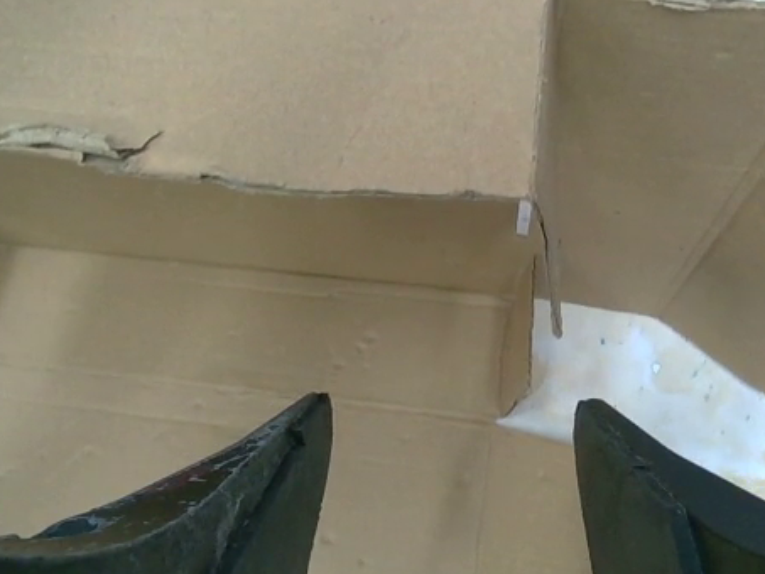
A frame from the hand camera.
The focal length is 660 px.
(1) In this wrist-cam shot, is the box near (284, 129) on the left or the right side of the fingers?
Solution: left
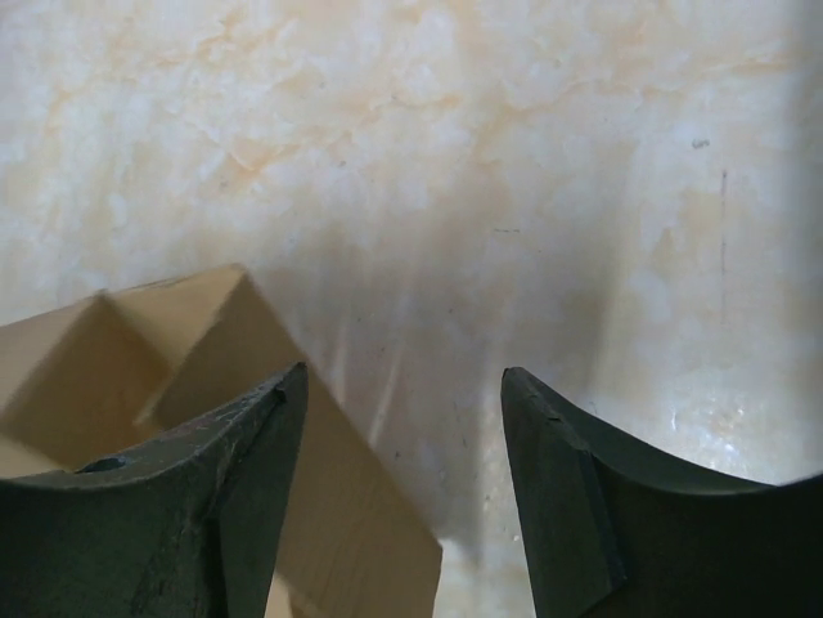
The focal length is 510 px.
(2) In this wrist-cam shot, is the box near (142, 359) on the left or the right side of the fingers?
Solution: left
